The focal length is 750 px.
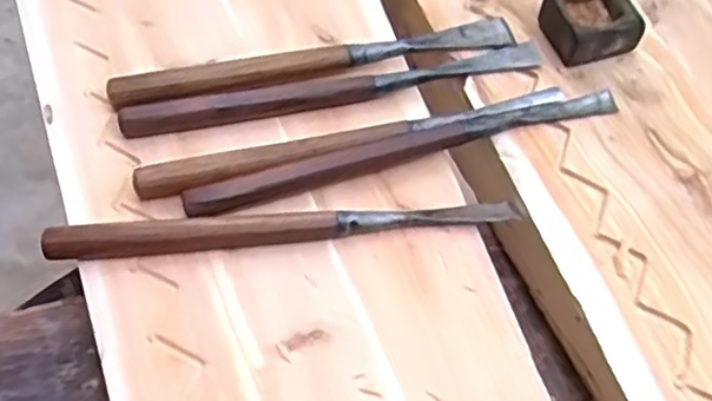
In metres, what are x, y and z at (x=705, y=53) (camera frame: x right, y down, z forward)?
(0.224, -0.094, 0.482)

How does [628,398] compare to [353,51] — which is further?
[353,51]

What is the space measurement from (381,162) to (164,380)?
167mm

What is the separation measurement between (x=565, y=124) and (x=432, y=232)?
109 mm

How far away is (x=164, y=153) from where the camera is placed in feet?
1.465

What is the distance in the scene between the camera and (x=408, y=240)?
41.4 centimetres

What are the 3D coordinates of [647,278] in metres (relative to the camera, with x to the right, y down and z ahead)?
(0.154, 0.041, 0.397)

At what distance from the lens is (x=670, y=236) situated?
411 millimetres

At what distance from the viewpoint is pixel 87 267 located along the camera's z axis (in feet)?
1.307

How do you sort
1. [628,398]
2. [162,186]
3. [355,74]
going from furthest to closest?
[355,74]
[162,186]
[628,398]

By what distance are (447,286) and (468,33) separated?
0.578 ft

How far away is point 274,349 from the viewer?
0.378m

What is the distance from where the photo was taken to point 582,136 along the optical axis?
44.5 centimetres

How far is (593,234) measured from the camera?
1.350 feet

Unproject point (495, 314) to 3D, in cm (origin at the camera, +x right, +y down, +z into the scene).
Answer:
(7.3, 6.0, 39.4)

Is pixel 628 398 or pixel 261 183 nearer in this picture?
pixel 628 398

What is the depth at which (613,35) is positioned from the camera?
0.460 meters

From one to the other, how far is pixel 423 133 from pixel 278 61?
10.3 centimetres

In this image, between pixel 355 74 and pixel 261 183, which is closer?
pixel 261 183

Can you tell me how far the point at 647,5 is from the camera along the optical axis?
50.2 centimetres

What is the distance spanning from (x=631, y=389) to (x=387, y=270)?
0.444ft

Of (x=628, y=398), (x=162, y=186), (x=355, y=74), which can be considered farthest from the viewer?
(x=355, y=74)

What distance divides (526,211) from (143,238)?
0.210 metres
